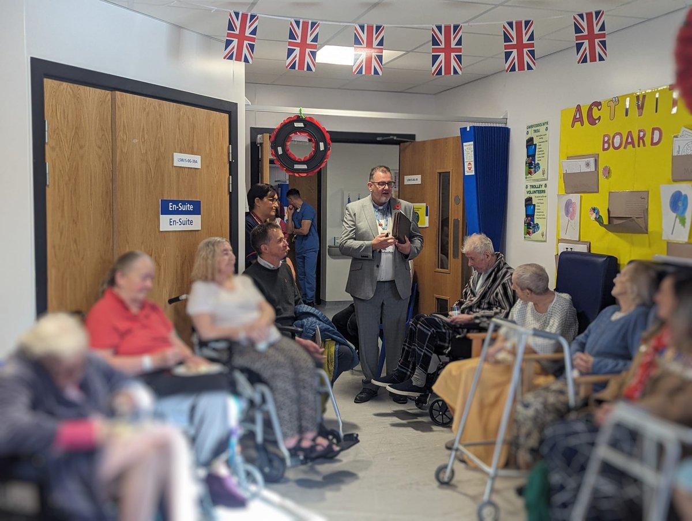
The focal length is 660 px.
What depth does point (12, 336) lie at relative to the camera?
3430 millimetres

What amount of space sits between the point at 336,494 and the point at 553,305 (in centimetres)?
172

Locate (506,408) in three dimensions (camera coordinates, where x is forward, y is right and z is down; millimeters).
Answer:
(2955, 723, 666)

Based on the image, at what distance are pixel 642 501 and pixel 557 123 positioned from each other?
3625 millimetres

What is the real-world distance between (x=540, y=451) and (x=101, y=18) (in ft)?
11.0

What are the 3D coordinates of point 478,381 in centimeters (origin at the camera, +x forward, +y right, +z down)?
(345, 70, 64)

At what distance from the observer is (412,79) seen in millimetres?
6508

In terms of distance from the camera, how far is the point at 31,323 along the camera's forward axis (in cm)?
346

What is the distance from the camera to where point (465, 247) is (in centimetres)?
451

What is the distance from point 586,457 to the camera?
93.7 inches

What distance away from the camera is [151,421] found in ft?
7.23

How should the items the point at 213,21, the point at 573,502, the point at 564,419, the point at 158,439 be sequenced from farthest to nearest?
the point at 213,21 > the point at 564,419 > the point at 573,502 > the point at 158,439

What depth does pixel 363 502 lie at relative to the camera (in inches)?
126

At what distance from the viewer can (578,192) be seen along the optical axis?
496 centimetres

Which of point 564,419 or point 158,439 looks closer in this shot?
point 158,439

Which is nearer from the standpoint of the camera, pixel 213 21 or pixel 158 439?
pixel 158 439

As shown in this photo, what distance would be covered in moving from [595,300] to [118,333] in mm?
2855

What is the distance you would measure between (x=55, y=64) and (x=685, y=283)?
128 inches

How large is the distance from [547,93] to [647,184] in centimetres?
142

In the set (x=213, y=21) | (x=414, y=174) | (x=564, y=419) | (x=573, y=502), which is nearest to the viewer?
(x=573, y=502)

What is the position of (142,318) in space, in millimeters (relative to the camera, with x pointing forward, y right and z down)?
(2920, -905, 258)

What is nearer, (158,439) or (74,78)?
(158,439)

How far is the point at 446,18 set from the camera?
14.3 ft
